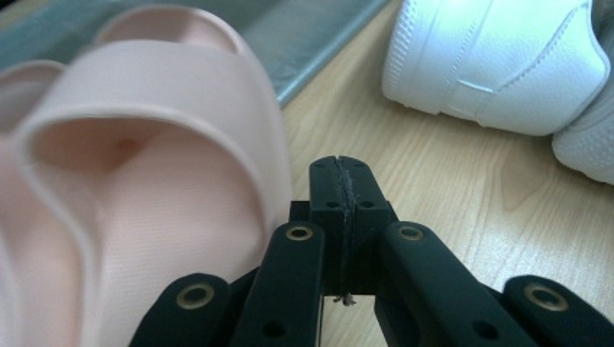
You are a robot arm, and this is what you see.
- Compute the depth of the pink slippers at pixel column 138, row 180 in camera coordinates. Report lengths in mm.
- about 159 mm
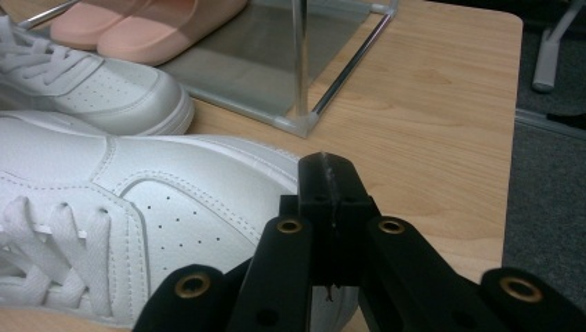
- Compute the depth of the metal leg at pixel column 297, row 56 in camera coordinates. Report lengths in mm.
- about 213 mm
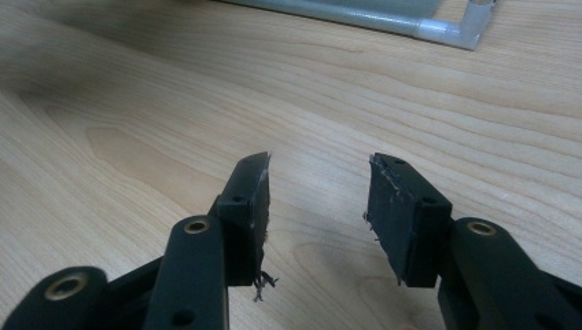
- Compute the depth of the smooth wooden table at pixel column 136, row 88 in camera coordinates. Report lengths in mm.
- about 218 mm
